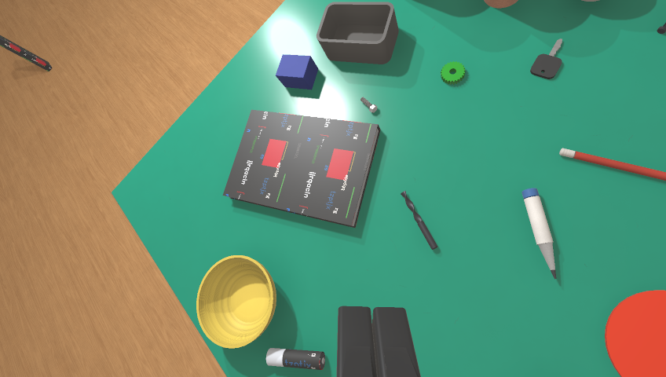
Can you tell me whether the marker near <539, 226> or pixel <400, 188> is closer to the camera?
Between pixel <400, 188> and the marker near <539, 226>, the nearer to the camera turns out to be the marker near <539, 226>.

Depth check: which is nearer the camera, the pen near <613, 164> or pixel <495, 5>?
Of the pen near <613, 164> and pixel <495, 5>, nearest the camera position is the pen near <613, 164>.

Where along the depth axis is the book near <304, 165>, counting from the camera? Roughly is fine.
In this image, the depth of the book near <304, 165> is roughly 44 centimeters.

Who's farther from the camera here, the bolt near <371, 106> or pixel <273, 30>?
Checking the bolt near <371, 106> against pixel <273, 30>, the farther from the camera turns out to be pixel <273, 30>.

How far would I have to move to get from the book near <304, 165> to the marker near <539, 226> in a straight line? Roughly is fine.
The real-world distance between the book near <304, 165> and the marker near <539, 226> is approximately 27 centimeters.

